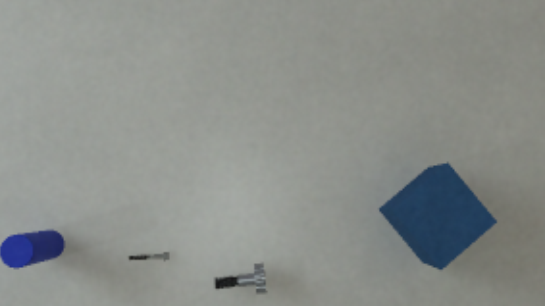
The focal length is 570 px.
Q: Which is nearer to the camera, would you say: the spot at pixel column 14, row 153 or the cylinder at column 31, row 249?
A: cylinder at column 31, row 249
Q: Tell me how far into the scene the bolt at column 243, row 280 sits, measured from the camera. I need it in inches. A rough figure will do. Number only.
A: 14
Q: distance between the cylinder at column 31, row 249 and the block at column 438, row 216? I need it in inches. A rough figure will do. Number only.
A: 9
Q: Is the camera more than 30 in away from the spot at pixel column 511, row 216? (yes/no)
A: no
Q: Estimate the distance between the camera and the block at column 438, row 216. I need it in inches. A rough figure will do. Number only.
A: 13
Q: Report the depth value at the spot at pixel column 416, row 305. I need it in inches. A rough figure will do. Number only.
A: 15
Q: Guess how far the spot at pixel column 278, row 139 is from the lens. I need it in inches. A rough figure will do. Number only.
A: 15
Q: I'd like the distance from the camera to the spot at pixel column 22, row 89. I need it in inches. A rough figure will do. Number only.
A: 15
